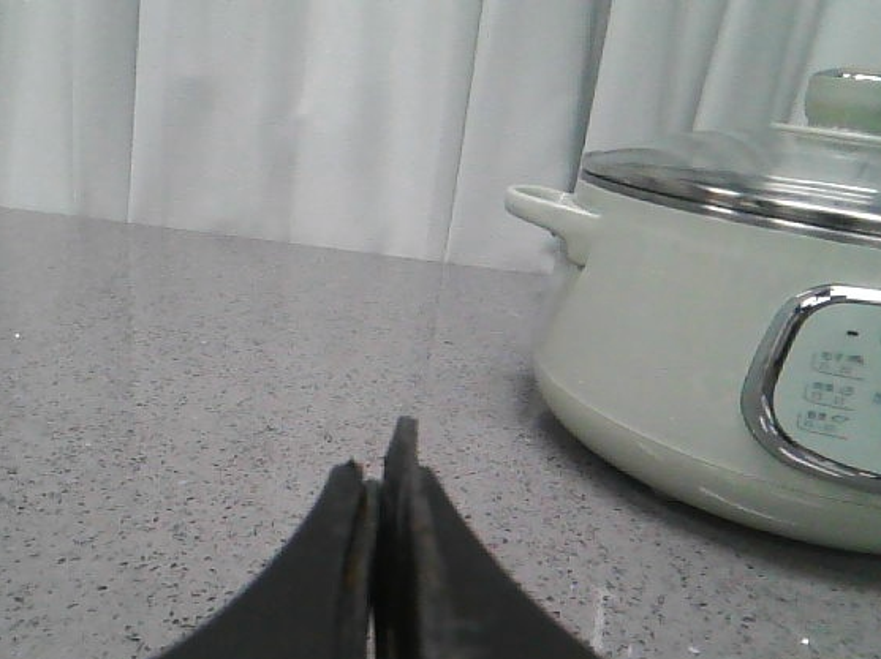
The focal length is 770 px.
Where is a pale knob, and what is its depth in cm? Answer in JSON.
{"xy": [851, 98], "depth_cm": 35.0}
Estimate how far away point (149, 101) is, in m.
0.73
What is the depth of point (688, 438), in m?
0.32
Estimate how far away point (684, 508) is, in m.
0.35
